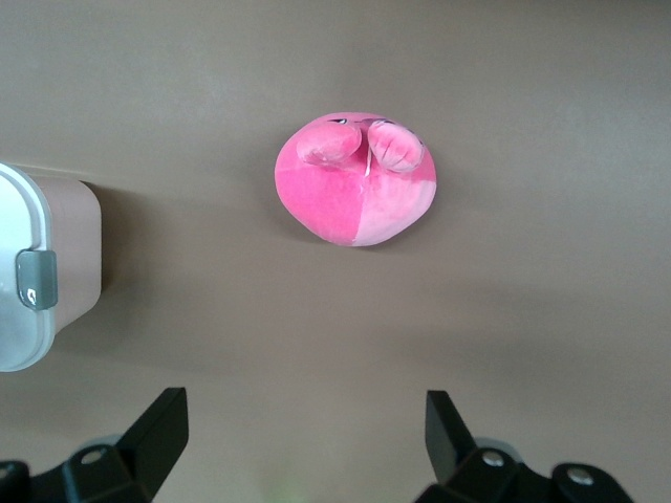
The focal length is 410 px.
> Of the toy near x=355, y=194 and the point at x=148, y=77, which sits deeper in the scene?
point at x=148, y=77
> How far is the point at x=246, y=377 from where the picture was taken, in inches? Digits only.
23.9
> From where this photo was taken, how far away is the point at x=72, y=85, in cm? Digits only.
53.9
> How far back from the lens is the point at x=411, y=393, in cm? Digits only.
59.7
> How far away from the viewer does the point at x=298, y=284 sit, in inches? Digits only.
22.6
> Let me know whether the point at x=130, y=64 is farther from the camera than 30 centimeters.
Yes
